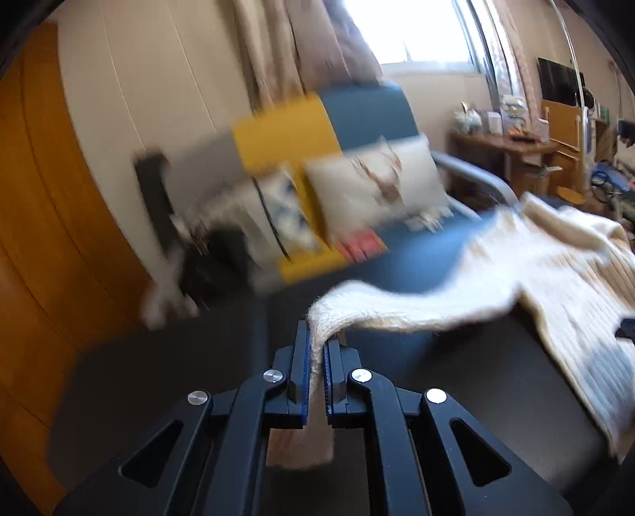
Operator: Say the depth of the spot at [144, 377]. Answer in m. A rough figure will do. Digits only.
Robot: 0.37
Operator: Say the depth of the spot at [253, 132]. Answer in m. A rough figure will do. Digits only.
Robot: 0.78
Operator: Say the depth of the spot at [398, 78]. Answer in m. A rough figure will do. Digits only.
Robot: 0.91
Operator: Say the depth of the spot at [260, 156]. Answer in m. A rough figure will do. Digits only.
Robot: 0.81
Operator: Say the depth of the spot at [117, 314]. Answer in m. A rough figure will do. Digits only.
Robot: 0.90
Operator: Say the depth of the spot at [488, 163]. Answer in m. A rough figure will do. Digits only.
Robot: 1.01
